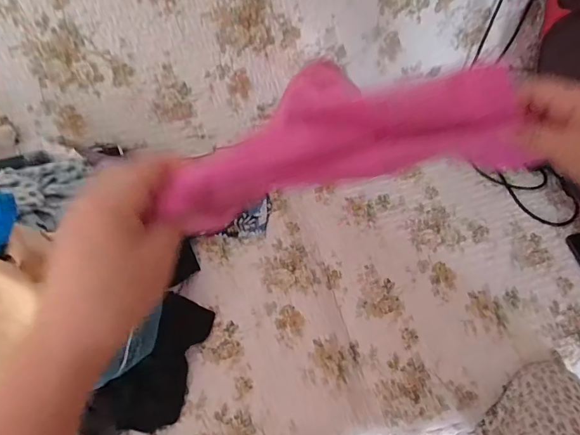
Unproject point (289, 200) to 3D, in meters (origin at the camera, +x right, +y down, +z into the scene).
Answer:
(0.000, -0.035, 0.838)

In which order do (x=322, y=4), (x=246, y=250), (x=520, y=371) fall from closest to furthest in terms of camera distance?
(x=520, y=371) → (x=322, y=4) → (x=246, y=250)

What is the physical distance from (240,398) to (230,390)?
0.020 meters

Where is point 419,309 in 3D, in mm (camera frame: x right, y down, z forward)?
(224, 158, 695)

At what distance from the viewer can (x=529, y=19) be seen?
30.35 inches

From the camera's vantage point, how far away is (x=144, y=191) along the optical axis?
0.250m

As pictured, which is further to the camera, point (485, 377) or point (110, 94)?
point (110, 94)

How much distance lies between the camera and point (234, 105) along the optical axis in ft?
2.489

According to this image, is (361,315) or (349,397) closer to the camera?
(349,397)

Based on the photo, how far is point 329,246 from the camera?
0.780m

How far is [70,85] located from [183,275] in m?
0.353

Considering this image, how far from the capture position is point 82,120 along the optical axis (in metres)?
0.720

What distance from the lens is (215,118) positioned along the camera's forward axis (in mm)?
758

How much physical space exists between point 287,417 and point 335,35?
0.637 m

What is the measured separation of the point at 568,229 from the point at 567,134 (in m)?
0.561

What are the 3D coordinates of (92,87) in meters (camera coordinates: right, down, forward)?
(-0.314, -0.208, 0.696)

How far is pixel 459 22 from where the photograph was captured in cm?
74.9

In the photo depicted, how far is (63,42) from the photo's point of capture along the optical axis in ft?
2.150

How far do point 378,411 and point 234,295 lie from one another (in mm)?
302

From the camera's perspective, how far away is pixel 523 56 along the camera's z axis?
81.1 cm

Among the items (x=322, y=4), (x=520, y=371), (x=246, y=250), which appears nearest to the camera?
(x=520, y=371)

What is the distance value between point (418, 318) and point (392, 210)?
0.223m
